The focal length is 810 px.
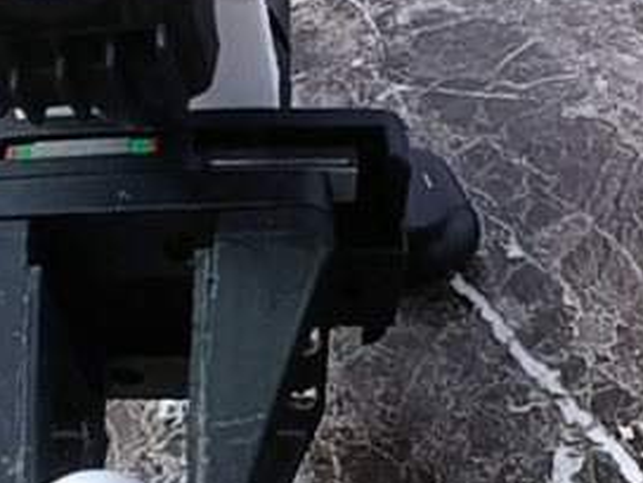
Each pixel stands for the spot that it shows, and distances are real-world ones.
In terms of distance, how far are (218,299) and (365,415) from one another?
5.28 inches

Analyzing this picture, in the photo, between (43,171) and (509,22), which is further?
(509,22)

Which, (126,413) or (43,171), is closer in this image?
(43,171)

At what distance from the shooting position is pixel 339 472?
23.7cm

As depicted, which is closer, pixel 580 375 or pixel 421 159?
pixel 580 375

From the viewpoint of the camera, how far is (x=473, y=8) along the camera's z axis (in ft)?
1.48

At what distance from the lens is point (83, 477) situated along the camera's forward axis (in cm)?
11.0

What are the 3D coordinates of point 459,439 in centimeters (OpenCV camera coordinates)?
(4.2, 5.9, 23.6)

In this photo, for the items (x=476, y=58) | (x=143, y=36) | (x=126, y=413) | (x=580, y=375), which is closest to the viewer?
(x=143, y=36)

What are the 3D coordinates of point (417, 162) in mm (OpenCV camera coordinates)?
(36, -30, 307)

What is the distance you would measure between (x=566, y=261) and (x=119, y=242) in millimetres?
186

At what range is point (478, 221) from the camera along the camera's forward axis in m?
0.29

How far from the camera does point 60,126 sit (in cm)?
15.0

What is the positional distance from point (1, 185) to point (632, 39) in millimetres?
344

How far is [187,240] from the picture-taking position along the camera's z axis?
5.65 inches

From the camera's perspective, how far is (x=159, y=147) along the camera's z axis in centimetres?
14.6

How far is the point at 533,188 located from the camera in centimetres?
31.6

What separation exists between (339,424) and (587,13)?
11.32 inches

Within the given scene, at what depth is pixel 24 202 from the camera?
0.14 metres

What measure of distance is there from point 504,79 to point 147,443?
0.24 metres

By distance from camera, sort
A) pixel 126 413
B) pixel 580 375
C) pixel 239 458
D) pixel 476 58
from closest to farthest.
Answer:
pixel 239 458 → pixel 580 375 → pixel 126 413 → pixel 476 58

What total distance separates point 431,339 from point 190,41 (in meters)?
0.19

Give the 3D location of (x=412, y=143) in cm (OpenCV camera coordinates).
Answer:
(4.0, -4.4, 36.0)
